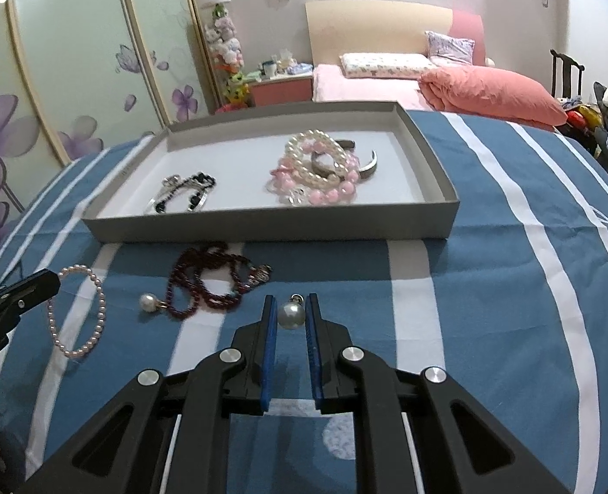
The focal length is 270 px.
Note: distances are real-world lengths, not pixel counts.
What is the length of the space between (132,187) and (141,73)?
1415 mm

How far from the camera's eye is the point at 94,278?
0.189 meters

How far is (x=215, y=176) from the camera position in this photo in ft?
0.884

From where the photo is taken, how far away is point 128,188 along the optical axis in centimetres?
26.5

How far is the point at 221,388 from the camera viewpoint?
65 mm

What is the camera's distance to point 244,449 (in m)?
0.105

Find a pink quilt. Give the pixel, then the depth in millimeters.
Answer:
(487, 92), 783 millimeters

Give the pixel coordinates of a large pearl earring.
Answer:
[290,314]

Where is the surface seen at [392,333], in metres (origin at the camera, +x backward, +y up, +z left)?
(-0.140, -0.049, -0.050)

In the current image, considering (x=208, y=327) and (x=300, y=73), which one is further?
(x=300, y=73)

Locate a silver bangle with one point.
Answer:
(185,196)

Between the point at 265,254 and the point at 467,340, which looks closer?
the point at 467,340

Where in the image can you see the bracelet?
(87,306)

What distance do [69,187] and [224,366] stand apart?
514mm

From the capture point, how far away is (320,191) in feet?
0.688

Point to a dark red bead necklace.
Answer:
[209,280]

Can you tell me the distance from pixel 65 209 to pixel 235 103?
190.8cm

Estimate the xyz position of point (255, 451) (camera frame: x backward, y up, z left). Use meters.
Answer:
(-0.104, -0.103, 0.023)

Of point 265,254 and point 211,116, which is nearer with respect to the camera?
point 265,254

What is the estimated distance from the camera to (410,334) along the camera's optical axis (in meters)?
0.138

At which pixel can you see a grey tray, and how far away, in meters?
(274, 223), 0.177 meters

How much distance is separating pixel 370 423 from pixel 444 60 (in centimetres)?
222.3

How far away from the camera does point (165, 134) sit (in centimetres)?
32.8
